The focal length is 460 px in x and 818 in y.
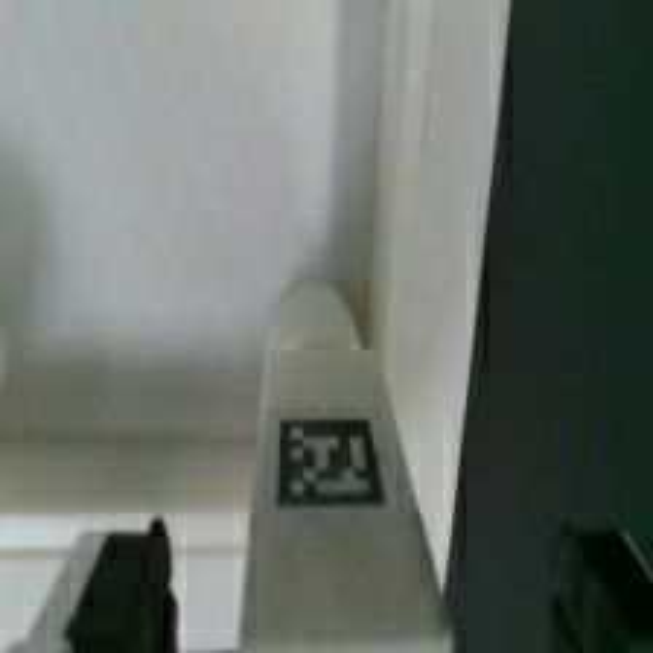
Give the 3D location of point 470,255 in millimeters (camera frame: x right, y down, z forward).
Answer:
(39, -11, 130)

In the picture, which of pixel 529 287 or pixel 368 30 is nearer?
pixel 368 30

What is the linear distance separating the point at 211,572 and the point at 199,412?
3.1 centimetres

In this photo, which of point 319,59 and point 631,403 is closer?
point 319,59

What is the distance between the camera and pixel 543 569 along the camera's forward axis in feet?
0.633

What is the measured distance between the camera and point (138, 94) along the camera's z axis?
0.135 metres

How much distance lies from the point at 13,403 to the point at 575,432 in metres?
0.200

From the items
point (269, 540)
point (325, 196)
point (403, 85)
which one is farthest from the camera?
point (325, 196)

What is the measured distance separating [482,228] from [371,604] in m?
0.079

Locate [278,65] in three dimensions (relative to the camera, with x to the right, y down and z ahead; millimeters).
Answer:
(-16, -43, 139)

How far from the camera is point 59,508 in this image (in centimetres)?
13.1

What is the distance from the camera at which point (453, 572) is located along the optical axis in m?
0.187

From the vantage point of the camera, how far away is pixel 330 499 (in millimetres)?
85

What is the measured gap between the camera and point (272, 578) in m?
0.073

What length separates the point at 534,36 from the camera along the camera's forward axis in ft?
0.493

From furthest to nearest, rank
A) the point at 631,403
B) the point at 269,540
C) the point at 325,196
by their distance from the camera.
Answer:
the point at 631,403, the point at 325,196, the point at 269,540

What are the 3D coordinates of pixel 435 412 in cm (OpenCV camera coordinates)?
(3.2, 1.5, 13.9)

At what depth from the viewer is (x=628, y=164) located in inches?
6.43

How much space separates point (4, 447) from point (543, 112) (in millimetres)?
186

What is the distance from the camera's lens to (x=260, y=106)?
14.0 centimetres

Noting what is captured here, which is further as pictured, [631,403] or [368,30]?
[631,403]

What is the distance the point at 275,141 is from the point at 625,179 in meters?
0.124
